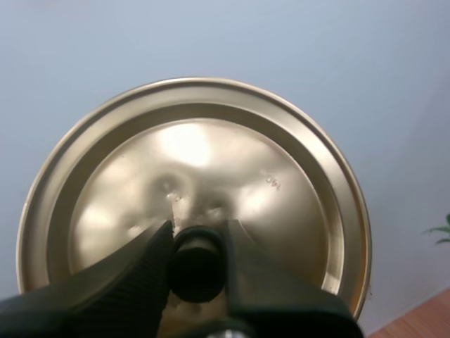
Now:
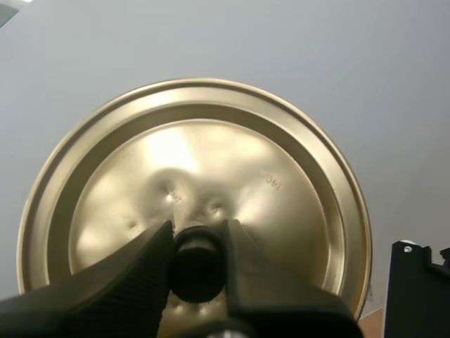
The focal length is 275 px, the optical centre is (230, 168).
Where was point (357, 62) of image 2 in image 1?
[313, 106]
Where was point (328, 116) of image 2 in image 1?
hidden
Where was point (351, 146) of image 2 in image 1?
hidden
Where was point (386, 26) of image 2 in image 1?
[340, 77]
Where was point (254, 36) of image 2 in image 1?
[216, 66]
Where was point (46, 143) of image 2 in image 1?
out of view
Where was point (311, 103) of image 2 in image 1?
hidden
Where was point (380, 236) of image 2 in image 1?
hidden
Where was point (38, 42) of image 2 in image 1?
out of view
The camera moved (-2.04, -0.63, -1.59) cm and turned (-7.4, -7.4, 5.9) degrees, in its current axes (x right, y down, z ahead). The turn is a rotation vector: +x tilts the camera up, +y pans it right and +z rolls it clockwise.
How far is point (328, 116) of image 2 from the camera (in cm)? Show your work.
Match in image 1: hidden, so can't triangulate
Estimated depth ≈ 41.1 cm
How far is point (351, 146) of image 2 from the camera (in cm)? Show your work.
Match in image 1: hidden, so can't triangulate
Estimated depth ≈ 43.4 cm
